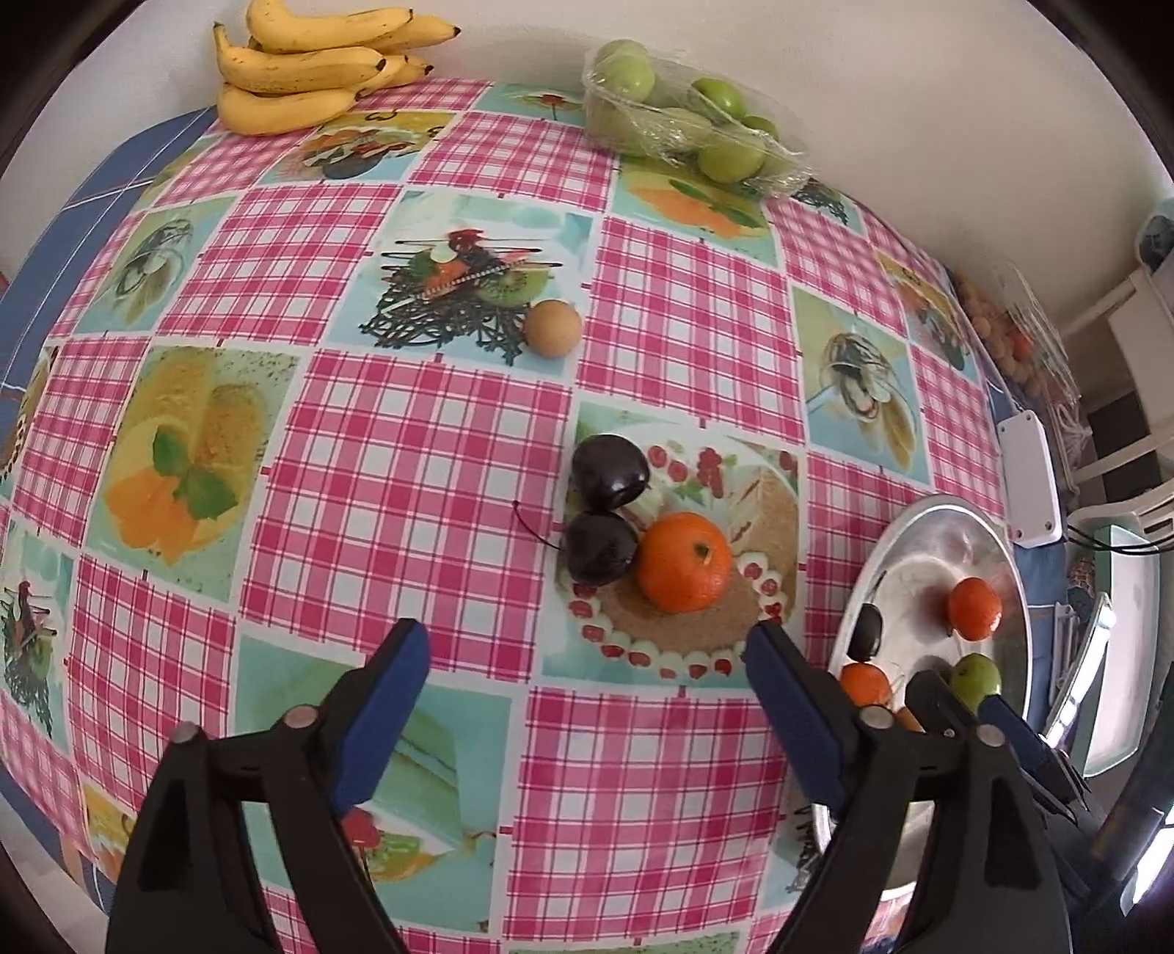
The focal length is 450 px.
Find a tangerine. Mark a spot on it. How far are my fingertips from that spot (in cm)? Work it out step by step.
Where the fingertips would meet: pixel (583, 621), depth ~ 13.1 cm
Tangerine: pixel (682, 561), depth ~ 15.6 cm
Forward = object depth - fingertip depth = 15.6 - 13.1 = 2.5 cm
Right of the fingertips ~ 3.5 cm
Down from the fingertips ~ -1.5 cm
Straight-line distance = sqrt(forward**2 + right**2 + down**2) = sqrt(2.5**2 + 3.5**2 + (-1.5)**2) = 4.6 cm
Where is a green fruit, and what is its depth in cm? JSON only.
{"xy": [731, 157], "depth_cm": 23.9}
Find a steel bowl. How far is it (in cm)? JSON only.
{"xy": [939, 541], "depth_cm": 21.3}
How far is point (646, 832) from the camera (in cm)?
15.1
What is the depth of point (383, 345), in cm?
18.2
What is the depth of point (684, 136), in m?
0.224
